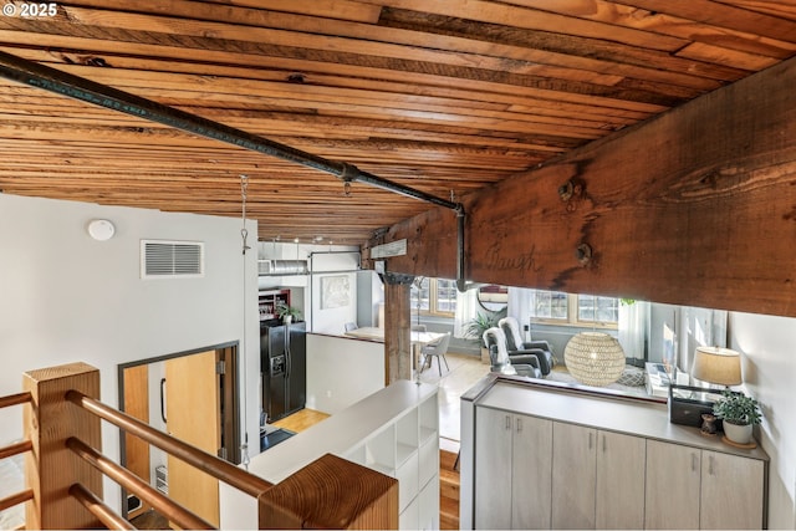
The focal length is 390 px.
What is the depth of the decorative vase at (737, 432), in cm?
269.3
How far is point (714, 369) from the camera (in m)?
2.861
